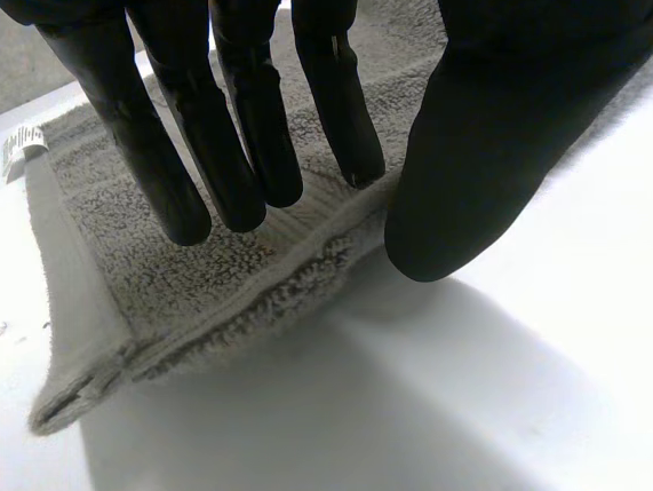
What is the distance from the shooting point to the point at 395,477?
4.21 inches

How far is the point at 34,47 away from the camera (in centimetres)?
59.2

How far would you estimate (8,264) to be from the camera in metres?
0.211

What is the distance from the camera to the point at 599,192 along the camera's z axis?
0.521 ft

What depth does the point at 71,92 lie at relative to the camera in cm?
57.9

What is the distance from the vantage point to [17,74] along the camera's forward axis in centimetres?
59.2

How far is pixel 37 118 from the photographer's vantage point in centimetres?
50.9

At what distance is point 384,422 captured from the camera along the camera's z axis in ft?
0.384

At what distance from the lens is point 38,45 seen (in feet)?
1.948
